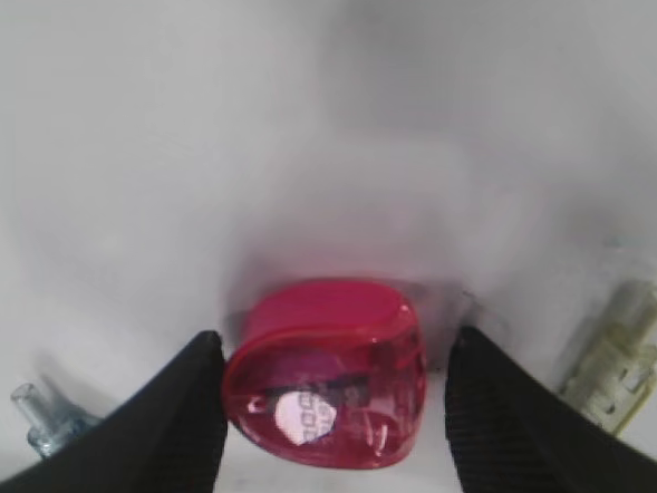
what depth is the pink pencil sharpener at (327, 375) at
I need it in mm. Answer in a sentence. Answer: The distance from the camera to the pink pencil sharpener at (327, 375) is 108 mm.
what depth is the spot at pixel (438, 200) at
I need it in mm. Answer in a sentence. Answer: The distance from the camera to the spot at pixel (438, 200) is 105 mm.
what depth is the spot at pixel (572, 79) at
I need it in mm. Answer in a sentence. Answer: The distance from the camera to the spot at pixel (572, 79) is 91 mm.
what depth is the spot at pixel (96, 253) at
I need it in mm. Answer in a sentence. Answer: The distance from the camera to the spot at pixel (96, 253) is 122 mm.
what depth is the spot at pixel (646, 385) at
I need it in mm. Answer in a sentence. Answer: The distance from the camera to the spot at pixel (646, 385) is 111 mm.
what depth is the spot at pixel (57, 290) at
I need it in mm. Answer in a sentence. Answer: The distance from the camera to the spot at pixel (57, 290) is 128 mm.
